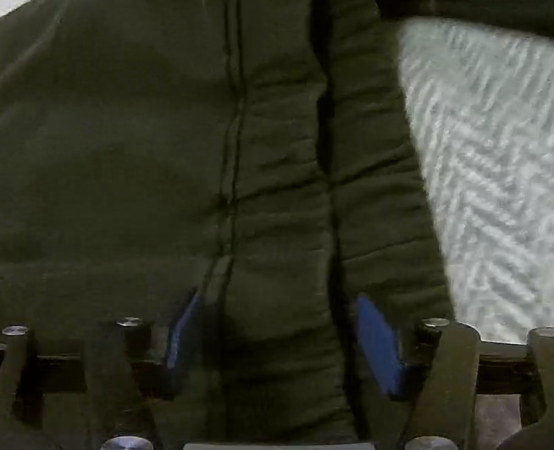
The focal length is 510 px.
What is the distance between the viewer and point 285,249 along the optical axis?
183mm

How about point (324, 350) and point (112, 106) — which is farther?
point (112, 106)

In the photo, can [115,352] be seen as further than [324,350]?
No

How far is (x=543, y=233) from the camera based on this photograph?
17.0cm

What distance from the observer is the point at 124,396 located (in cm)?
7.3

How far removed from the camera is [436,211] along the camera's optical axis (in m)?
0.189

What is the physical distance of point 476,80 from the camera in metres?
0.201

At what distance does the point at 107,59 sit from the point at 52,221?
8.4 cm

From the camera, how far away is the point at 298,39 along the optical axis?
200mm

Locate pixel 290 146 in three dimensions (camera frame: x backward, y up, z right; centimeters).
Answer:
(-19.6, 3.0, 0.5)

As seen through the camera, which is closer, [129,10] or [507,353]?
[507,353]

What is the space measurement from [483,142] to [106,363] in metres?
0.165

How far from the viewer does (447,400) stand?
0.072m

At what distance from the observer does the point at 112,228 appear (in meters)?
0.209

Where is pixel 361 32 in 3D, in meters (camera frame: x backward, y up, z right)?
(-0.205, 0.081, 0.036)

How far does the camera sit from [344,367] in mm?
161

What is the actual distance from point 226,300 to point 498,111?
130 millimetres

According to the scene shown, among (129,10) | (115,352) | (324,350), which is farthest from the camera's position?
(129,10)

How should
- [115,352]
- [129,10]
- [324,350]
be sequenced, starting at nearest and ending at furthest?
[115,352] < [324,350] < [129,10]

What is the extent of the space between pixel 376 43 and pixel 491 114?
5.6 cm

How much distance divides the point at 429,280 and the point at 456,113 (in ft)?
0.240

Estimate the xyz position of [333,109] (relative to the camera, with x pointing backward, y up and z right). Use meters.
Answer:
(-0.202, 0.046, 0.023)

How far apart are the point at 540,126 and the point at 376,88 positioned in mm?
69
